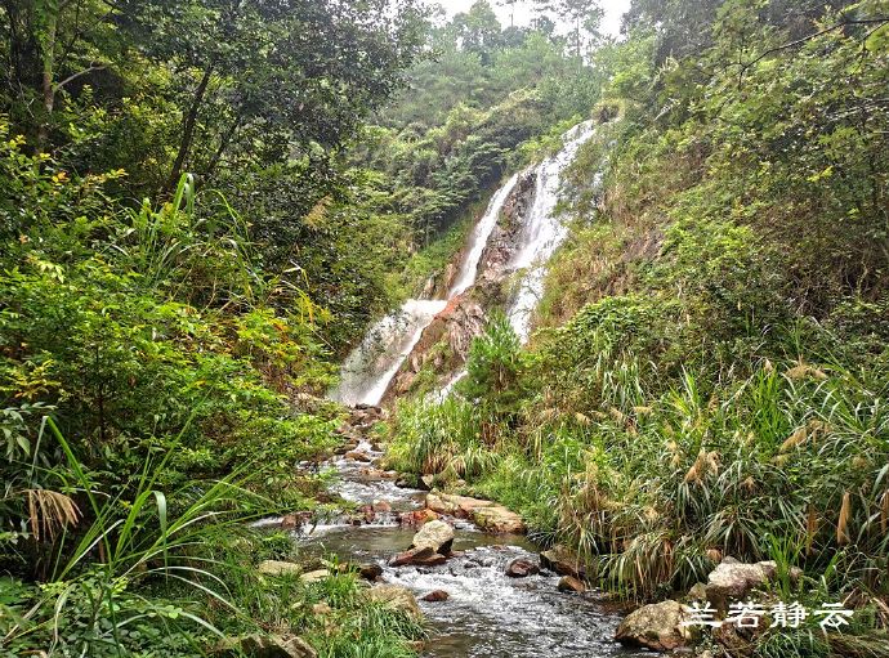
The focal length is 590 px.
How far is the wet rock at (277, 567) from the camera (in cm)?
438.3
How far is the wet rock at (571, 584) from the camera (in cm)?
489.5
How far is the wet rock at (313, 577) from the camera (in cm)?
444.5
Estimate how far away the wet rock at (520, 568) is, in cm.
536.3
